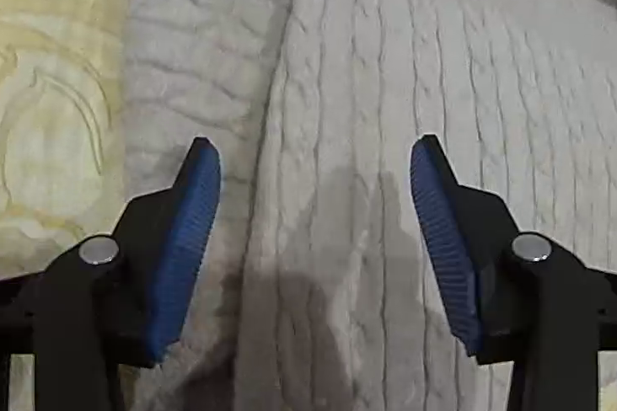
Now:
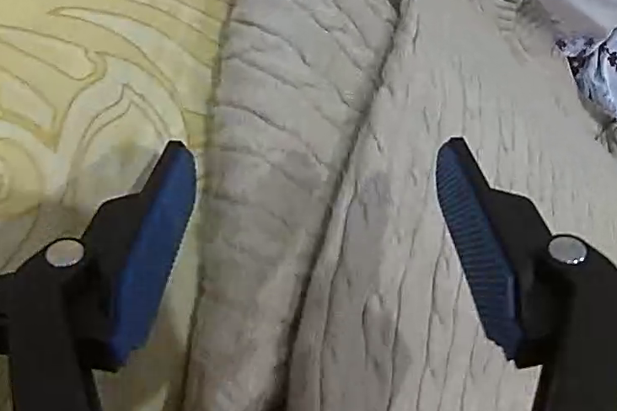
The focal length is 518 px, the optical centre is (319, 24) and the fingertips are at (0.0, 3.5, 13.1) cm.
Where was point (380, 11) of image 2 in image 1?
out of view
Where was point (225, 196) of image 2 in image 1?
[132, 148]
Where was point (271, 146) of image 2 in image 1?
[170, 91]
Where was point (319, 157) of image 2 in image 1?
[232, 93]
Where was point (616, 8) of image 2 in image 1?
out of view
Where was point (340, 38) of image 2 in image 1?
out of view
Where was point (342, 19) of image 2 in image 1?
out of view
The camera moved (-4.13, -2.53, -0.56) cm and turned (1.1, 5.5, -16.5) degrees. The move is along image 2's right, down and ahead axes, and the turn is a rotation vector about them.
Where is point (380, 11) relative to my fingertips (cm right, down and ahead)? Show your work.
Same point in image 1: out of view, so can't triangulate
Estimated depth ≈ 18.8 cm
Right of the camera = (x - centre x) × depth / focal length = (380 - 319) × 18.8 / 518 = 2.2 cm
Down from the camera = (y - centre y) × depth / focal length = (11 - 24) × 18.8 / 518 = -0.5 cm
From the fingertips = (right, down, depth) - fingertips = (2.2, -0.5, 18.8) - (0.0, 3.5, 13.1) = (2.2, -4.0, 5.7) cm
Between the fingers? no
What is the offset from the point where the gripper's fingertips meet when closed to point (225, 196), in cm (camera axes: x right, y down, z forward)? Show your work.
Same point in image 1: (132, 148)
Lens distortion: large, but it mostly cancels out here
Without the rotation = (132, 148) rotated by (-1.1, -5.5, 16.5) degrees = (42, 96)
Disparity in x = 42 - 225 = -183 px
Pixels from centre = 42 - 319 = -277 px
Depth = (focal length × move right - pixels from centre × move ahead) / disparity = (518 × (-4.13) - (-277) × (-0.56)) / (-183) = (-2139.34 - 155.12) / (-183) = -2294.46 / (-183) = 12.5 cm
Right of the camera ≈ -2.4 cm
Down from the camera ≈ 4.4 cm
From the fingertips = (right, down, depth) - fingertips = (-2.4, 4.4, 12.5) - (0.0, 3.5, 13.1) = (-2.4, 0.9, -0.6) cm
Between the fingers? maybe
